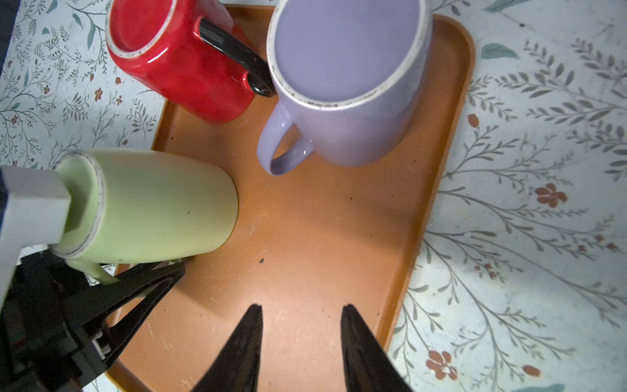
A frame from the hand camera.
In a mirror-image copy of the picture, is the red mug at x=159, y=34 farther left than the purple mug at x=347, y=49?
no
Turn the image a quarter turn counterclockwise. Which of the green mug at x=153, y=207 or the purple mug at x=347, y=49 would then be further right?
the green mug
If you flipped this picture across its vertical axis, on which side of the purple mug at x=347, y=49 would the green mug at x=153, y=207 be: left or right?
right
